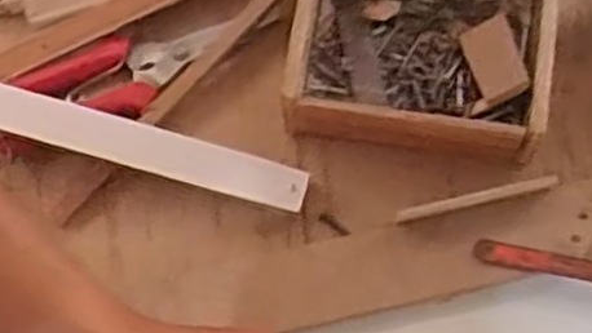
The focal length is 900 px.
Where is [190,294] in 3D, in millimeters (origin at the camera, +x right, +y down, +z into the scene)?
(-57, 70, 486)

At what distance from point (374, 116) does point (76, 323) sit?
0.214 meters

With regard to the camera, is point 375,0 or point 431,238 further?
point 375,0

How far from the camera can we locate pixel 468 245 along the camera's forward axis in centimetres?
48.9

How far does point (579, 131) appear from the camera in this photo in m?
0.543

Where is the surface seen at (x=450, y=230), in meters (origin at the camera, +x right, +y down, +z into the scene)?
(0.085, 0.035, 0.492)

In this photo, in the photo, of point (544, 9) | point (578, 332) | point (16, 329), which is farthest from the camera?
point (544, 9)

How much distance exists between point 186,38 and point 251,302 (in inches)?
6.93

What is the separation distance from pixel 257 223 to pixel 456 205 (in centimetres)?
11.6

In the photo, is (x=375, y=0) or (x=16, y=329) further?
(x=375, y=0)

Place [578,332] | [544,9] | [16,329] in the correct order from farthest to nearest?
[544,9] → [578,332] → [16,329]

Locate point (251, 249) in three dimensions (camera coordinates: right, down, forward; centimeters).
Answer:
(-2.5, 4.7, 50.1)

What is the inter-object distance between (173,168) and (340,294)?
0.389 ft

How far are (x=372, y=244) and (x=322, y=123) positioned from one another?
7.9cm

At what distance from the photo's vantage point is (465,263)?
48.6 centimetres

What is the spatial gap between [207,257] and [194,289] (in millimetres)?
20

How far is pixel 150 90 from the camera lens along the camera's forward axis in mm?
555

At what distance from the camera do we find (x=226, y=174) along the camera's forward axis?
512 mm

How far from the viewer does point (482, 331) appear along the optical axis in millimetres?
479

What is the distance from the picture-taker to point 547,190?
1.615 ft

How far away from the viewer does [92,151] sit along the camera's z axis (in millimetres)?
515

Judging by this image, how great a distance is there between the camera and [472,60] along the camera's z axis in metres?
0.522
